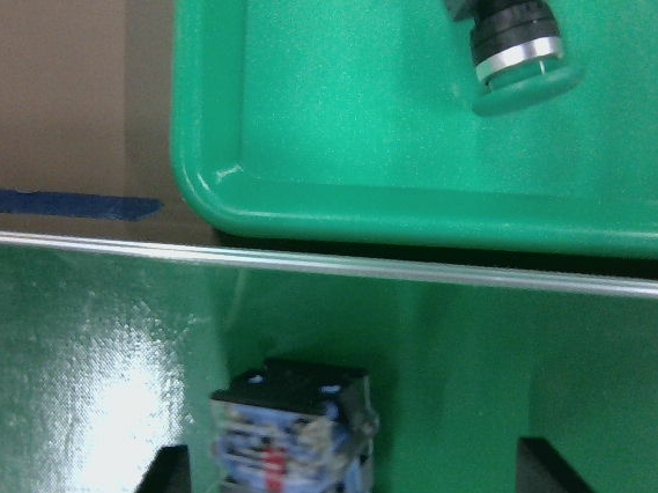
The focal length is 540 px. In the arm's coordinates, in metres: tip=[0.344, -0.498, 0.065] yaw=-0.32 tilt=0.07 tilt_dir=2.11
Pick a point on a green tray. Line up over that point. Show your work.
Green tray: at (326, 125)
Spot straight below the gripper: (349, 453)
Gap right in the picture ≈ -0.007 m
Gap up in the picture ≈ 0.107 m
Picture right, in the arm's axes = (cos(yaw), sin(yaw)) = (cos(-0.32), sin(-0.32)) = (0.949, -0.315)
Picture up, in the arm's axes = (-sin(yaw), cos(yaw)) = (0.315, 0.949)
Move = gap right × picture right + gap up × picture up = -0.007 × (0.949, -0.315) + 0.107 × (0.315, 0.949) = (0.027, 0.104) m
Target = tip + move = (0.344, -0.498) + (0.027, 0.104) = (0.371, -0.394) m
Distance to move = √(0.027² + 0.104²) = 0.107 m
Already lined up (within 0.02 m)? 0.107 ≥ 0.02, so no
